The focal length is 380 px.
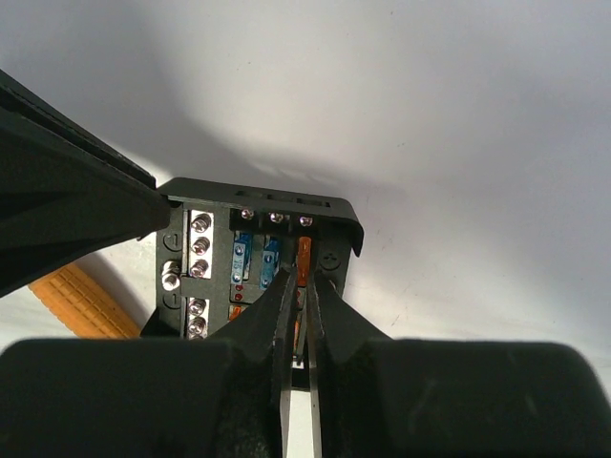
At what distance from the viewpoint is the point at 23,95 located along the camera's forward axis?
0.374 feet

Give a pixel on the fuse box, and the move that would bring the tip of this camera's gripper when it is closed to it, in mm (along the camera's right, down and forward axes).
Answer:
(335,256), offset (18, -7, 20)

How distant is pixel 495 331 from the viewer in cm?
20.1

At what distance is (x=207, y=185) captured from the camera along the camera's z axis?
0.165 meters

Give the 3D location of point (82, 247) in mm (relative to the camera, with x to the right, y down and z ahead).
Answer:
(-80, 6, 132)

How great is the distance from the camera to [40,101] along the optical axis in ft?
0.393

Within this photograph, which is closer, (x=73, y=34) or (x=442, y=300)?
(x=73, y=34)

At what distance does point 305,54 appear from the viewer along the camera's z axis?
0.155 m

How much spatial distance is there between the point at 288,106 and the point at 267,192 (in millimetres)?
38

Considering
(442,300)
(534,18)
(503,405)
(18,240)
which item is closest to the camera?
(503,405)

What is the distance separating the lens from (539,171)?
0.559 feet

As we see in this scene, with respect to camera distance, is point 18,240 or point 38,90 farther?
point 38,90

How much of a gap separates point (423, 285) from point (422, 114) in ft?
0.277

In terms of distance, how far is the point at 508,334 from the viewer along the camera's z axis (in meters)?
0.202

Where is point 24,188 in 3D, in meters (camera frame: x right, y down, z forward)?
(-0.081, -0.012, 0.106)

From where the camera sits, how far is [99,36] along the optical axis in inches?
6.07

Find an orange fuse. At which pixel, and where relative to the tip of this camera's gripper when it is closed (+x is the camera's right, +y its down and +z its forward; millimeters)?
(305, 253), offset (4, -9, 10)

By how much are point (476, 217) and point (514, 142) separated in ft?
0.121

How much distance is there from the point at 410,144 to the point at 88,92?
0.470 ft
